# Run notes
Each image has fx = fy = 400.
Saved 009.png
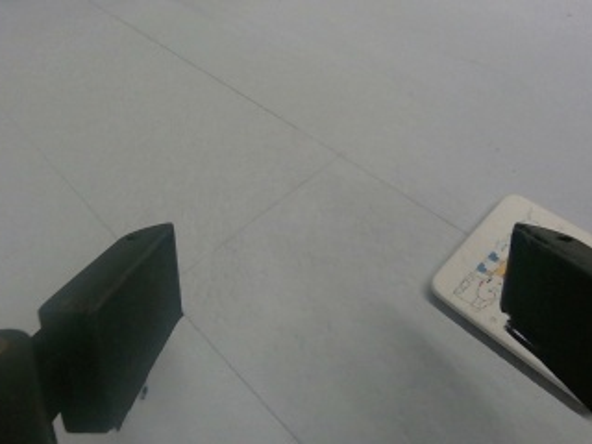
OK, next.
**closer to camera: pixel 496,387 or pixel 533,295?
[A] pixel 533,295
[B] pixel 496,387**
[A] pixel 533,295

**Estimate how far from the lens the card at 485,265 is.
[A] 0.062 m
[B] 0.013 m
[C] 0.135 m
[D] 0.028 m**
[C] 0.135 m

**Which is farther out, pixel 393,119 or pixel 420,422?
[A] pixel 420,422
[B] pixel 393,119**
[B] pixel 393,119

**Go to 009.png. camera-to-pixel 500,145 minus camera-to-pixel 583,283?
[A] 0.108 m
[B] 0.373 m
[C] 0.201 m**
[A] 0.108 m

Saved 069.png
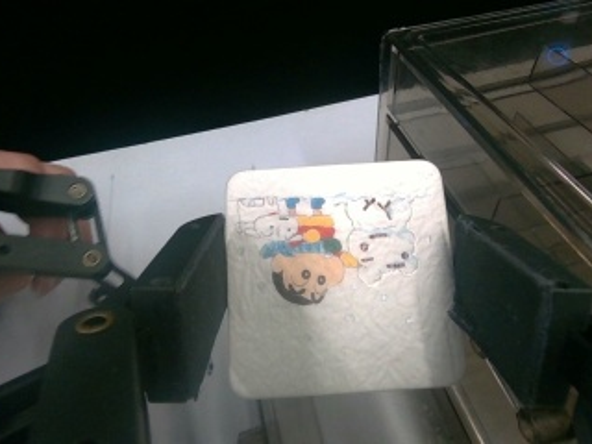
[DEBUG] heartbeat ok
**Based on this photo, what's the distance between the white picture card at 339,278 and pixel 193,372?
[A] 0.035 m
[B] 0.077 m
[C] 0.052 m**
[A] 0.035 m

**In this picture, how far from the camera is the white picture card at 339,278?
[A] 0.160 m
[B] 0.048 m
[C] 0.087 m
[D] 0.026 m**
[C] 0.087 m

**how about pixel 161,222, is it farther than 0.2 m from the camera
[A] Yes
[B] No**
[A] Yes

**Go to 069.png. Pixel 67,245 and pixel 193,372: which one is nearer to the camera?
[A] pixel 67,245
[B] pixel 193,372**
[B] pixel 193,372

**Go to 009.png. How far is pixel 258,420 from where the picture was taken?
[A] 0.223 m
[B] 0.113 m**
[B] 0.113 m

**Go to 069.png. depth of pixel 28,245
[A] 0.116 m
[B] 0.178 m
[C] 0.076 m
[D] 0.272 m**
[A] 0.116 m

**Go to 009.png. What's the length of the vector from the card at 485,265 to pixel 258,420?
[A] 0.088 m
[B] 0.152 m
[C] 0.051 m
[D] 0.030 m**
[A] 0.088 m

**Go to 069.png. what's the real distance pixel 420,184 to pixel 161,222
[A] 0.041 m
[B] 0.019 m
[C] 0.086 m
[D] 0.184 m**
[D] 0.184 m

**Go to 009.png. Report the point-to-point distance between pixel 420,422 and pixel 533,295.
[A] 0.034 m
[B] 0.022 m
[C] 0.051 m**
[C] 0.051 m

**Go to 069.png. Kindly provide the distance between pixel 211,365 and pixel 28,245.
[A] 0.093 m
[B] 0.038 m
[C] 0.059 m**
[A] 0.093 m

